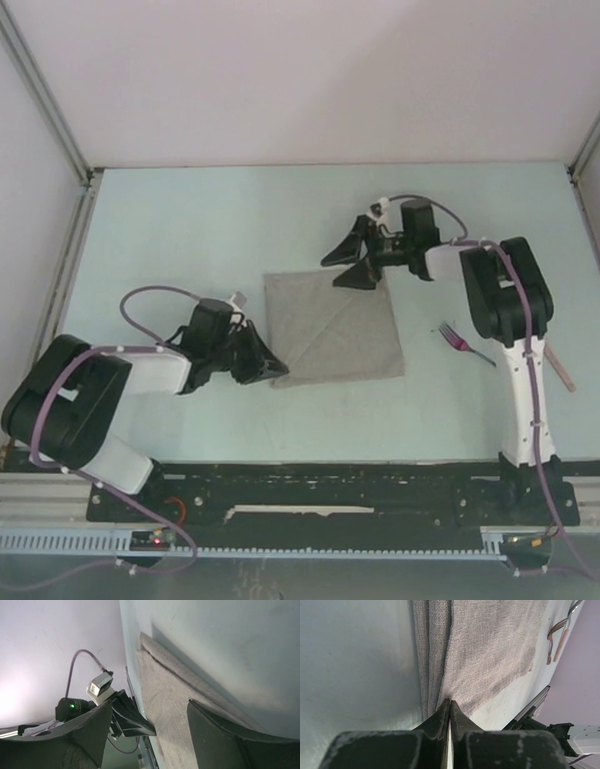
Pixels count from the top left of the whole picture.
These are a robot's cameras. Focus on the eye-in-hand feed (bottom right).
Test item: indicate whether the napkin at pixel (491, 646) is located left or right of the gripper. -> Right
